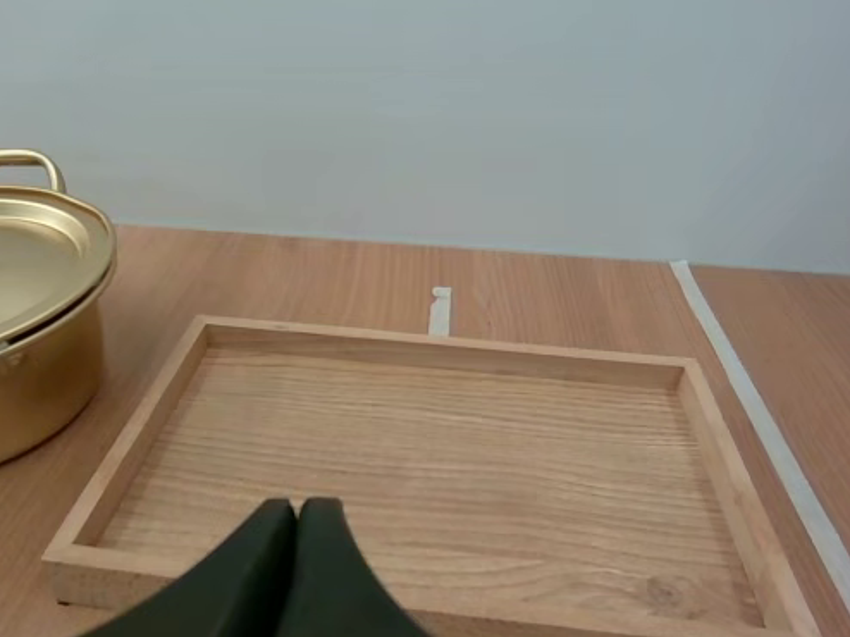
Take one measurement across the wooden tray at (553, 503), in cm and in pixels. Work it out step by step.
Actual size: about 25.7 cm
Edge pixels: (110, 450), (773, 533)
Size in pixels = sqrt((773 - 110)^2 + (533 - 450)^2) = 668 px
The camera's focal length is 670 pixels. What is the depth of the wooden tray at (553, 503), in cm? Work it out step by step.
Depth = focal length * actual size / size in pixels = 670 * 25.7 / 668 = 25.8 cm
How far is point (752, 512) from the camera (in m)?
0.250
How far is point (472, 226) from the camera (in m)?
0.467
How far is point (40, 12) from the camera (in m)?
0.415
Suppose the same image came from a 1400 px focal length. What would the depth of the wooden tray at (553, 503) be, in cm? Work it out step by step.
Depth = focal length * actual size / size in pixels = 1400 * 25.7 / 668 = 53.9 cm
